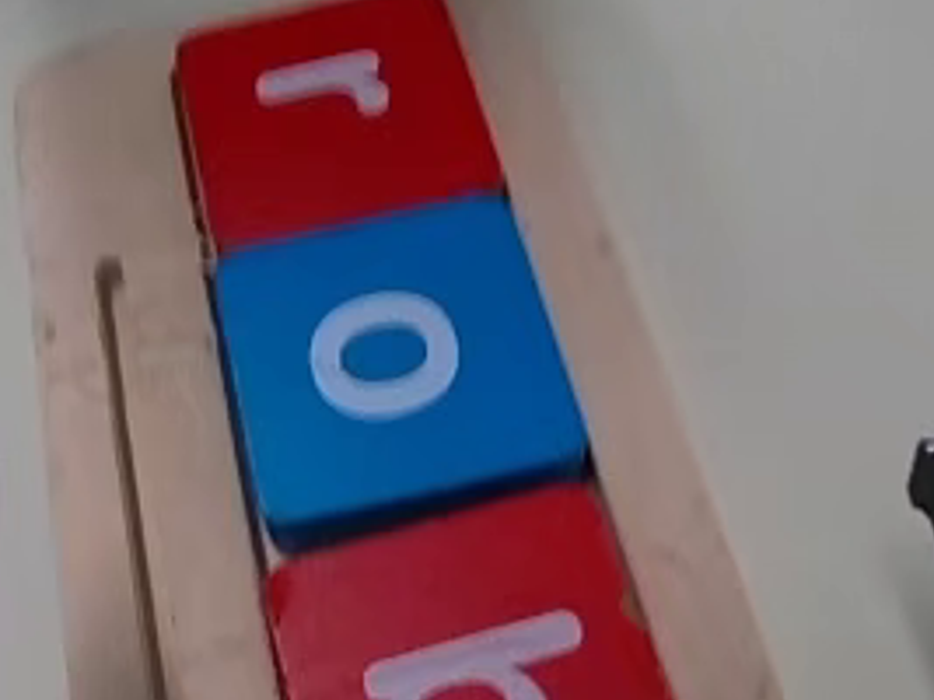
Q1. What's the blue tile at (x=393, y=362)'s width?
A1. 3.1 cm

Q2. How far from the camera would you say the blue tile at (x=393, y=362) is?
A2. 13.2 cm

